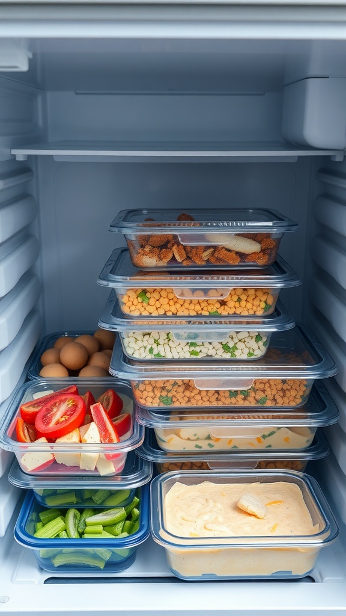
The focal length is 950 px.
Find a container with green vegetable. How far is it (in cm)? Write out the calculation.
Pixel: (84, 535)
Opposite edges: (15, 538), (148, 531)
Apparent size = sqrt((148 - 15)**2 + (538 - 531)**2) = 133 px
Real size ~ 13.9 cm
Distance = focal length * real size / apparent size = 950 * 13.9 / 133 = 99.3 cm
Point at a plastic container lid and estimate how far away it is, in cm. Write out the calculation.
Pixel: (224, 376)
Opposite edges: (112, 373), (331, 358)
Apparent size = sqrt((331 - 112)**2 + (373 - 358)**2) = 220 px
Real size ~ 24.1 cm
Distance = focal length * real size / apparent size = 950 * 24.1 / 220 = 104.1 cm
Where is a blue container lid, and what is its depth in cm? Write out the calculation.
Pixel: (79, 542)
Opposite edges: (14, 530), (148, 528)
Apparent size = sqrt((148 - 14)**2 + (530 - 528)**2) = 134 px
Real size ~ 13.8 cm
Distance = focal length * real size / apparent size = 950 * 13.8 / 134 = 97.8 cm
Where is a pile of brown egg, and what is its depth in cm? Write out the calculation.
Pixel: (78, 355)
Opposite edges: (42, 365), (113, 347)
Apparent size = sqrt((113 - 42)**2 + (365 - 347)**2) = 73 px
Real size ~ 9.0 cm
Distance = focal length * real size / apparent size = 950 * 9.0 / 73 = 117.1 cm
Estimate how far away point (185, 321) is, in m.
1.032
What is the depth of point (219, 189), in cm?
124.0
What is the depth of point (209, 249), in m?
1.026
